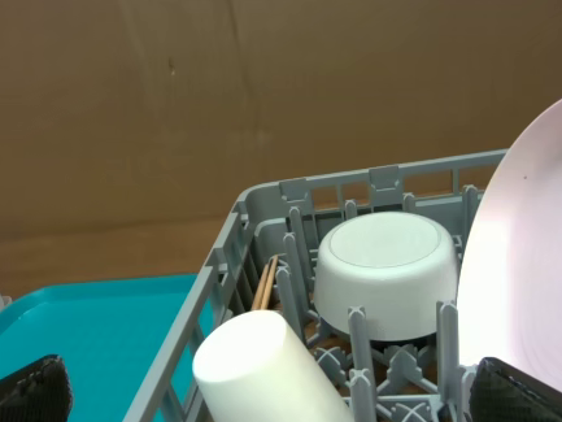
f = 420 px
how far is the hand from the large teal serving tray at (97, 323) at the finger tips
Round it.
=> about 42 cm
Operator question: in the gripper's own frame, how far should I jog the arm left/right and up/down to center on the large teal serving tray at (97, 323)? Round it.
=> left by 19 cm, down by 22 cm
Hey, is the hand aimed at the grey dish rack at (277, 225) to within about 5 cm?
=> nope
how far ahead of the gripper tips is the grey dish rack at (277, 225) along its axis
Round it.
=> about 36 cm
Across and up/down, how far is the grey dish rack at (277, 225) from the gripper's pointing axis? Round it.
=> right by 1 cm, down by 13 cm
